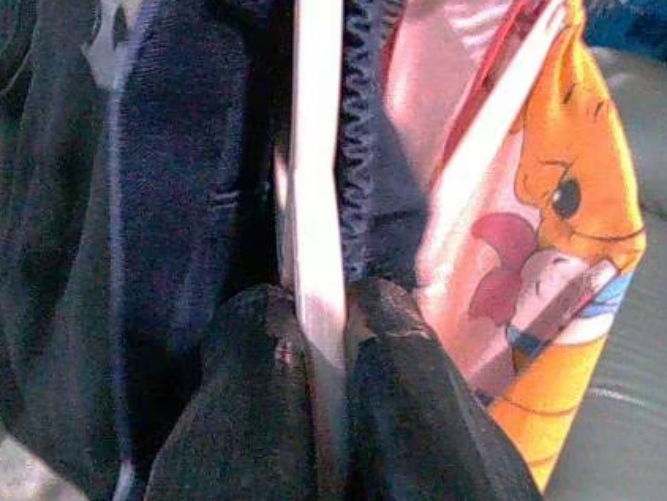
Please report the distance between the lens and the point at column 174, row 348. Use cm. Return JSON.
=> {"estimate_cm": 10.6}
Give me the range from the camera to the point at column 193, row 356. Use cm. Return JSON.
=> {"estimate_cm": 10.7}
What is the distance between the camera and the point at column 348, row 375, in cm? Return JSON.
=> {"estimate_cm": 7.6}
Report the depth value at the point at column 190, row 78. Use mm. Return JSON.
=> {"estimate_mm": 91}
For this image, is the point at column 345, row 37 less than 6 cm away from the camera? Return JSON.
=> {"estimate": false}
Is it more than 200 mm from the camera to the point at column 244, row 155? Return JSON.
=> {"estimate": false}
